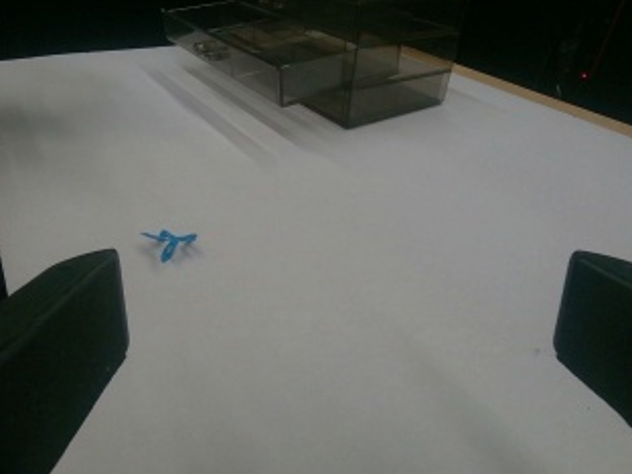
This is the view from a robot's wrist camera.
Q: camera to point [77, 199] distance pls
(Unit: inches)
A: 10.7in
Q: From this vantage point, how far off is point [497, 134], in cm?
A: 40.7cm
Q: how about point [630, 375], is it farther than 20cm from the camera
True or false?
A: False
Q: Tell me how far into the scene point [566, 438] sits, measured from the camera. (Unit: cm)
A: 17.4cm
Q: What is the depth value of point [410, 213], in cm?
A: 29.2cm
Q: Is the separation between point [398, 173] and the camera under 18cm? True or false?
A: False
